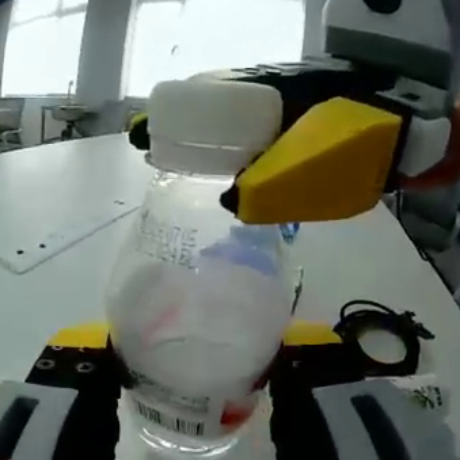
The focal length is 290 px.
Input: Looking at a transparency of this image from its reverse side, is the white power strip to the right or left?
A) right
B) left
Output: A
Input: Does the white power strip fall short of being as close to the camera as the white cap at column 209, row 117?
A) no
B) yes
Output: B
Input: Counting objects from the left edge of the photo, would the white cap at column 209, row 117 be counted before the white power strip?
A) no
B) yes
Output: A
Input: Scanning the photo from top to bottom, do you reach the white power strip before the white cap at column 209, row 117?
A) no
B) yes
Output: A
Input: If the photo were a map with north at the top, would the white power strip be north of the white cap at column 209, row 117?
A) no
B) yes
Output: A
